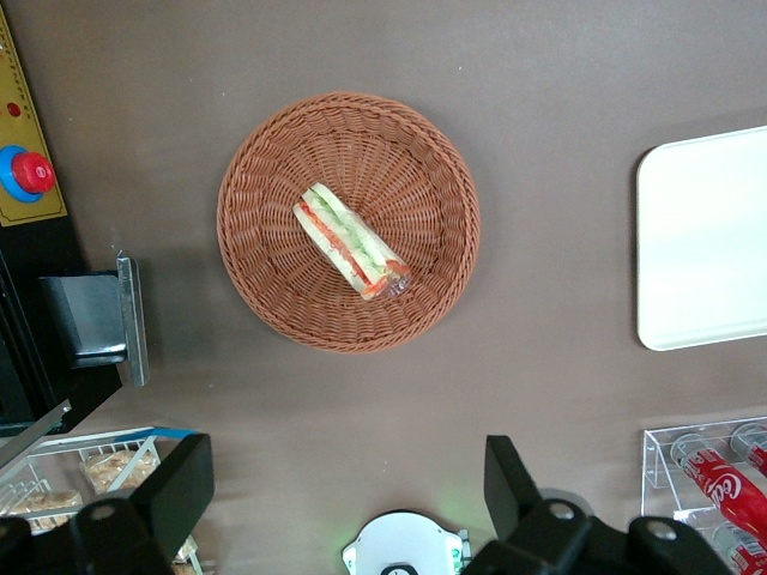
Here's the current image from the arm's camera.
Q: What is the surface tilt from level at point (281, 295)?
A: 55°
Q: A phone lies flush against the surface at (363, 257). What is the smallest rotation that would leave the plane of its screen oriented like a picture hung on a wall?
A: 51°
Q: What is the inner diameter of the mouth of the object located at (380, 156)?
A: 274 millimetres
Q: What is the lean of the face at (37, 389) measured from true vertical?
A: 17°
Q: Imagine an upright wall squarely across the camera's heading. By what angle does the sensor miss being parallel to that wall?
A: 72°
